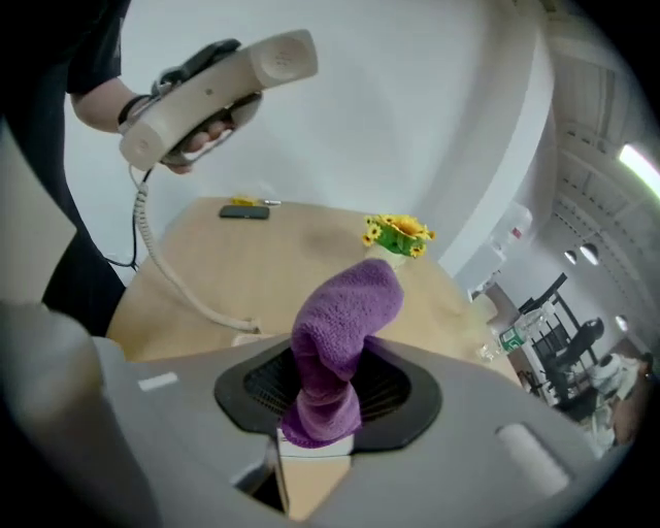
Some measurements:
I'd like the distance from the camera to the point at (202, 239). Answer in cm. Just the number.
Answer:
36.0
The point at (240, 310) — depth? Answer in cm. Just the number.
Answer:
25.9
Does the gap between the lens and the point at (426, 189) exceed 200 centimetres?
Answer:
No
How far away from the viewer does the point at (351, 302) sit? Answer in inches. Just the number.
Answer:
3.6
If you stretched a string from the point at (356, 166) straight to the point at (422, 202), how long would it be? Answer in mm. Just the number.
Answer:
526
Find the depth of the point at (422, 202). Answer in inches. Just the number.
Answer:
34.7
